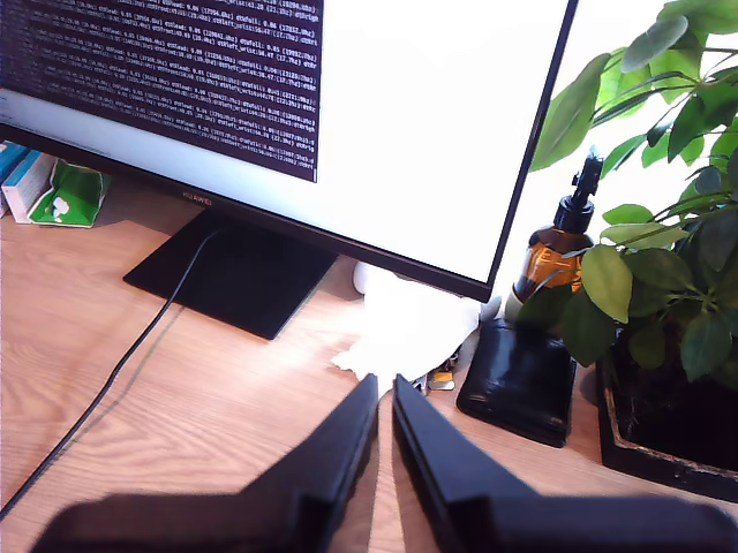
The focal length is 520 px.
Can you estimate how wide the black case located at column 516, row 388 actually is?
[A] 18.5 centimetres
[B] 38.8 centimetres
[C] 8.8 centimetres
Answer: [C]
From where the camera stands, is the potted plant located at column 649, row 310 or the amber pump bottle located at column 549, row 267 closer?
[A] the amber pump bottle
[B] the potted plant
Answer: [B]
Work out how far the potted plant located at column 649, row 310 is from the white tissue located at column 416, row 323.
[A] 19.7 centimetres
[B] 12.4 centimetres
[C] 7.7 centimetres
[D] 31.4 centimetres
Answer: [A]
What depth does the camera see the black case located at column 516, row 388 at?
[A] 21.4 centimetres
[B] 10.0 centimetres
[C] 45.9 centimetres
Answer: [C]
